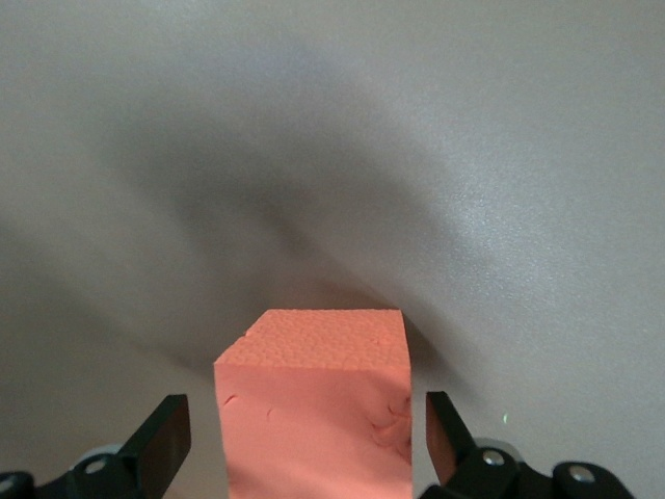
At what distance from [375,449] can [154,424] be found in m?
0.069

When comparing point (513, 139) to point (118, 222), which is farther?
point (118, 222)

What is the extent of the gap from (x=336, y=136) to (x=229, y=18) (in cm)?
6.3

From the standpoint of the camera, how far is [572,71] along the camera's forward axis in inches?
5.75

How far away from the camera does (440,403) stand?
0.445 ft

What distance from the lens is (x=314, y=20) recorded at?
0.154m

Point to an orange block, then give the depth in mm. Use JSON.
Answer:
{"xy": [313, 411], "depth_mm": 112}

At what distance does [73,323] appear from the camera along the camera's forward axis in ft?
0.613

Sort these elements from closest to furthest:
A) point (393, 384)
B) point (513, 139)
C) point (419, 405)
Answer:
point (393, 384), point (513, 139), point (419, 405)

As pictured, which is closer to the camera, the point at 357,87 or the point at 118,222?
the point at 357,87

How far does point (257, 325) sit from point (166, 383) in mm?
69

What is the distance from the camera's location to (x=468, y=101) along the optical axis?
15.2 centimetres

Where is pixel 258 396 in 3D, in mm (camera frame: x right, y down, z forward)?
(-22, 41, 113)

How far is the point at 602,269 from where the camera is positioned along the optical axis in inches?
6.12

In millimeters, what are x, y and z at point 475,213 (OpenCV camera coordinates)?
(55, -15, 158)

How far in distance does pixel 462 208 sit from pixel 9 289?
0.686 feet

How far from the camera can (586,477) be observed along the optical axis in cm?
9.3

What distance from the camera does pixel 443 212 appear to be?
0.159 meters
